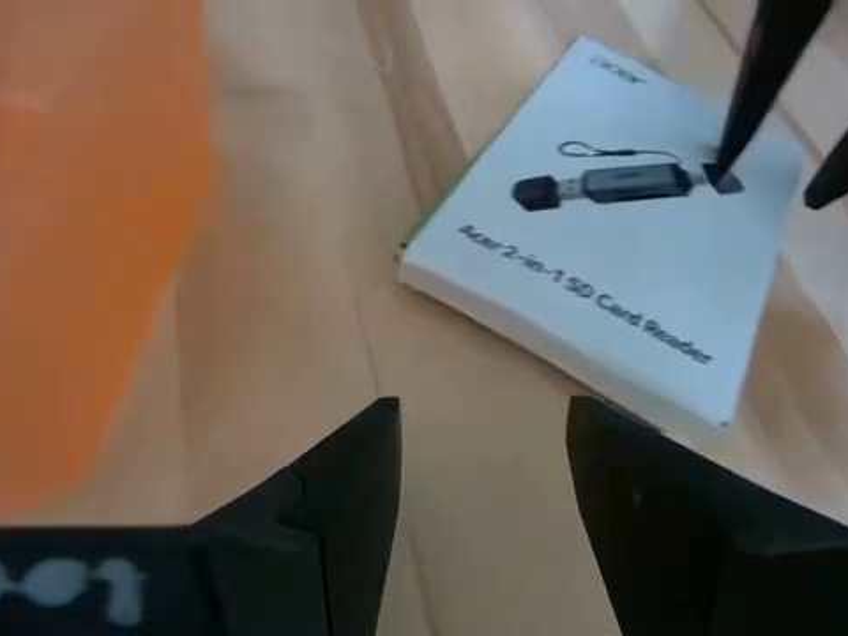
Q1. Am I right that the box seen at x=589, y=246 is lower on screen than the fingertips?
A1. no

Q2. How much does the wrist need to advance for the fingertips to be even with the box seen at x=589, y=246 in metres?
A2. 0.059

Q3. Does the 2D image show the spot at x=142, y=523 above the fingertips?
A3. no

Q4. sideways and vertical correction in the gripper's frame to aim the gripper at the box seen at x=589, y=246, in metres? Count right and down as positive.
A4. (0.031, -0.022)

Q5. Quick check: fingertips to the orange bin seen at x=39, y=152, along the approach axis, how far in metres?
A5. 0.073

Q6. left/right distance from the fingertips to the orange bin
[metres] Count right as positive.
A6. -0.125

